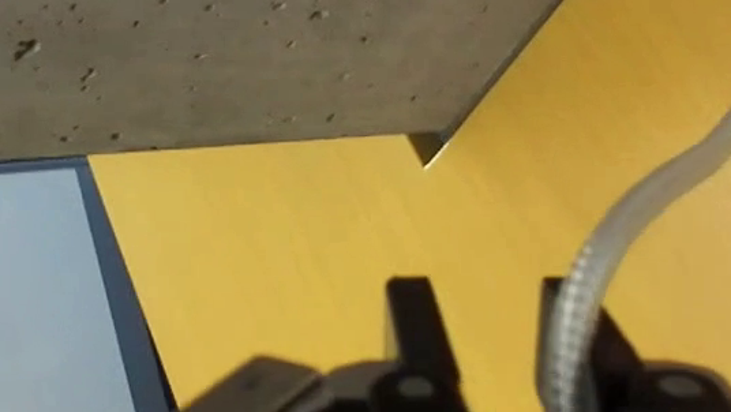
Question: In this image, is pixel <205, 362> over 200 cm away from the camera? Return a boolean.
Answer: False

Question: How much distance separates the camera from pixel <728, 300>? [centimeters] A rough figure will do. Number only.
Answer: 49

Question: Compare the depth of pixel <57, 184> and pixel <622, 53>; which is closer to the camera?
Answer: pixel <622, 53>

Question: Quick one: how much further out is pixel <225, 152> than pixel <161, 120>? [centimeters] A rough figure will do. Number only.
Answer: 39

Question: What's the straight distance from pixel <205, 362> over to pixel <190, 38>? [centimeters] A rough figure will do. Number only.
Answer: 55

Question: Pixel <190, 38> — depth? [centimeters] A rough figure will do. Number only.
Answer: 45

